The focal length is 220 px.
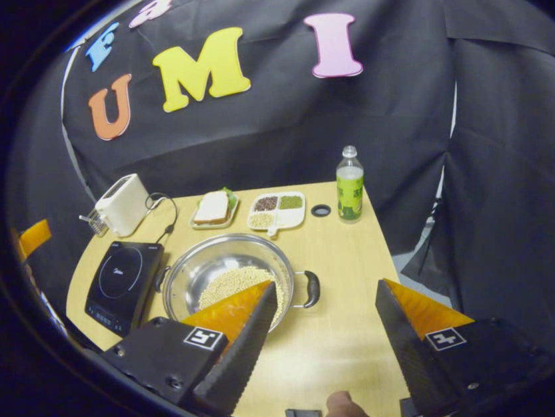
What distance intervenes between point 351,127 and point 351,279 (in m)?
0.607

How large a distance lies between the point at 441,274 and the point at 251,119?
122.4 centimetres

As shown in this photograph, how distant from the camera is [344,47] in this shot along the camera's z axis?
51.6 cm

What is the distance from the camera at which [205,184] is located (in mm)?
874

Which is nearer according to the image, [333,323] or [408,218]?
[333,323]

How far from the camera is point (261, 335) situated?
3.98 inches

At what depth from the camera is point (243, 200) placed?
72.7 centimetres

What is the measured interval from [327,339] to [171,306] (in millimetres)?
303

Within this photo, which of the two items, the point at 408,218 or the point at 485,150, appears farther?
the point at 408,218

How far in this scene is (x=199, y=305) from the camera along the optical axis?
0.399 m

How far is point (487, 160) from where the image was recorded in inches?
18.01

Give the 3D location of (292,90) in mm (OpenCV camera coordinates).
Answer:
(30, -455, 638)

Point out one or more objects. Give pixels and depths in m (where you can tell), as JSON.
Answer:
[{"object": "divided tray", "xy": [277, 210], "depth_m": 0.617}, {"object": "green bottle", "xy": [349, 186], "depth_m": 0.449}, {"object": "pot", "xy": [229, 275], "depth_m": 0.459}, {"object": "desk", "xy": [351, 270], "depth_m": 0.409}, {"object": "toaster", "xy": [123, 204]}, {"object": "induction cooktop", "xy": [123, 277]}]

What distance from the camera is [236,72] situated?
60.2cm

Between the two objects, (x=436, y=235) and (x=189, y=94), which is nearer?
(x=189, y=94)

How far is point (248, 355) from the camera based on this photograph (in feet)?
0.259

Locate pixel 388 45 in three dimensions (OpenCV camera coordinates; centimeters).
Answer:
(35.0, -67.2, 48.0)
